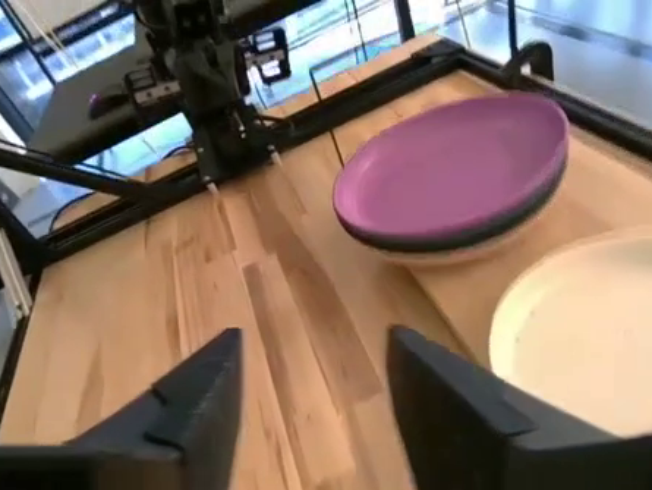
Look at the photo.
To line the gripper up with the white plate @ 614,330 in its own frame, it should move 21.2 centimetres right and 9.2 centimetres down.
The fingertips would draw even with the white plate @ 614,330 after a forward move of 17.7 centimetres.
